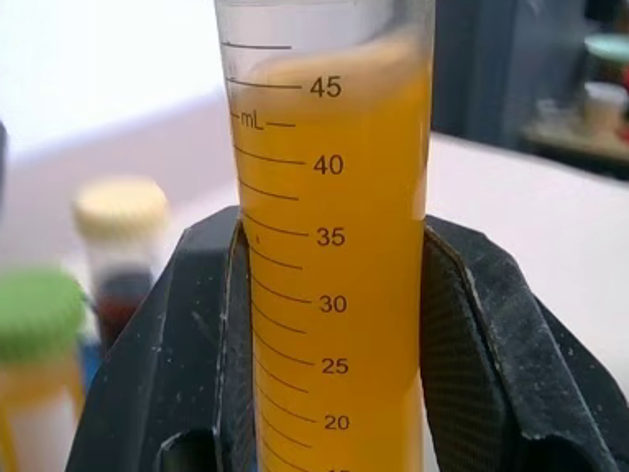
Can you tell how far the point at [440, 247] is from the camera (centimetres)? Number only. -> 8.6
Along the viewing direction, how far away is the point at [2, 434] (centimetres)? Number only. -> 19.6
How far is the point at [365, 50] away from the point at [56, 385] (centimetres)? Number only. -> 15.9
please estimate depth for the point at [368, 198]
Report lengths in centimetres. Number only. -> 7.9
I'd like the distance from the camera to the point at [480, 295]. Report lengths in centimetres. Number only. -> 7.5
